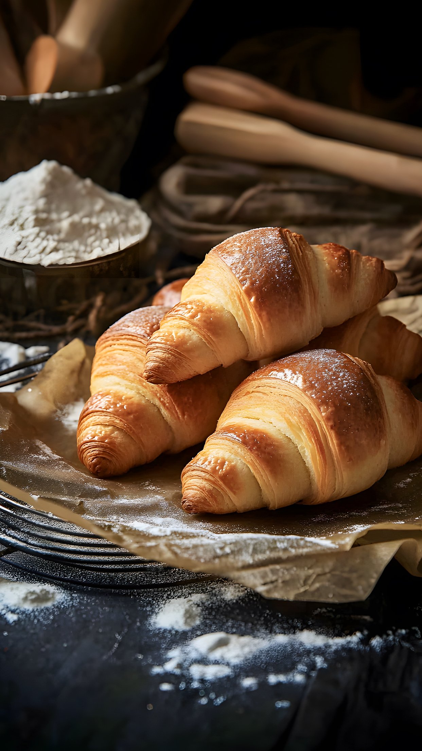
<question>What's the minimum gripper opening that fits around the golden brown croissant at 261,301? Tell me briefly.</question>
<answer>I'd put it at 6.6 cm.</answer>
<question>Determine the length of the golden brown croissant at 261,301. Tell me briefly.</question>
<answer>13.0 cm, roughly.</answer>
